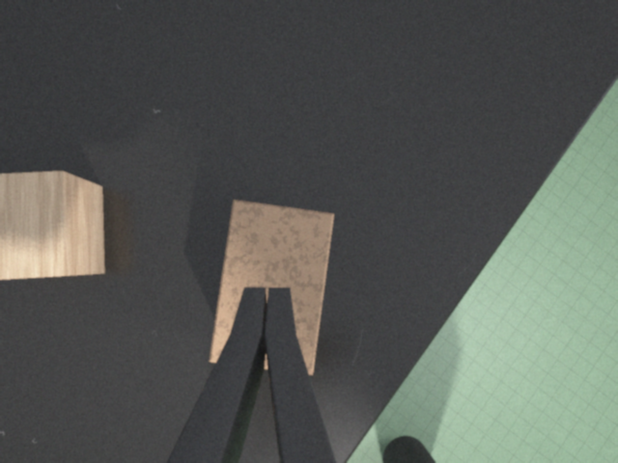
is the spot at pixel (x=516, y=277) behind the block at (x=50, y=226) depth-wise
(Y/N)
Y
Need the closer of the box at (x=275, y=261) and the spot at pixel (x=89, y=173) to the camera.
the box at (x=275, y=261)
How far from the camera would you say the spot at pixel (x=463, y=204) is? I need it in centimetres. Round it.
roughly 23 centimetres
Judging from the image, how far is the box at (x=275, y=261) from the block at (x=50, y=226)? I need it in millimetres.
roughly 93 millimetres
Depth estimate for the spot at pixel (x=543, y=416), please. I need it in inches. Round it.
roughly 35 inches
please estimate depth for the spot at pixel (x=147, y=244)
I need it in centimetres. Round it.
roughly 22 centimetres
